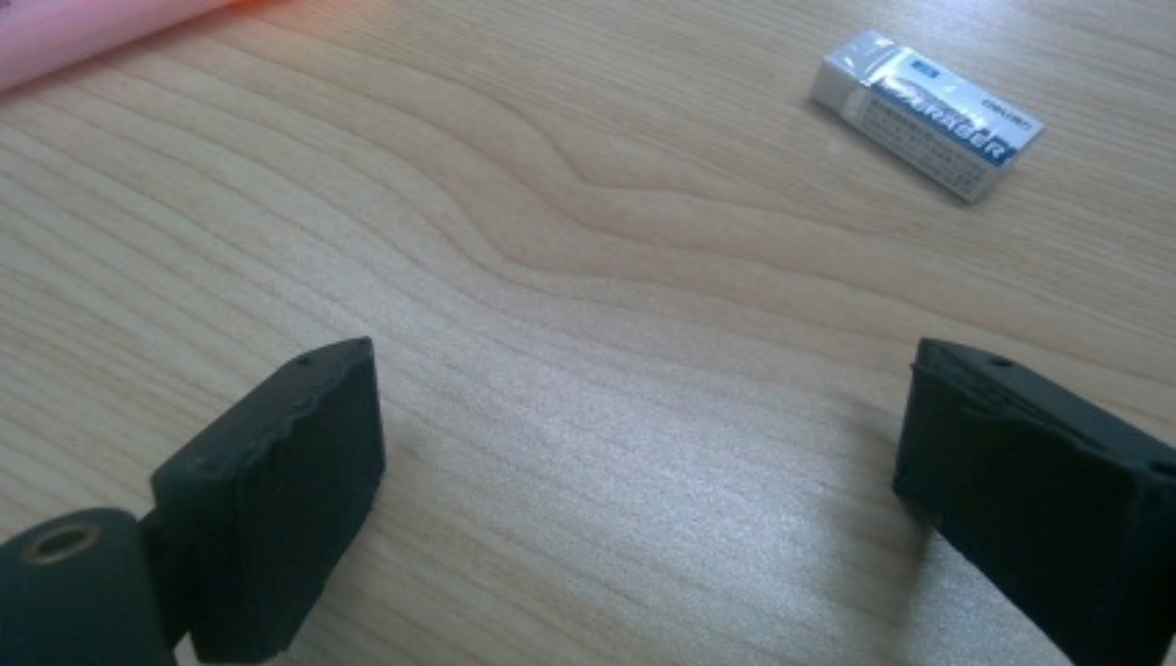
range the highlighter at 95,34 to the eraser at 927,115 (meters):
0.188
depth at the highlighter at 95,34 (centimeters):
14.1
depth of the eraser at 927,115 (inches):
4.8
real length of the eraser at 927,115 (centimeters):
4.3
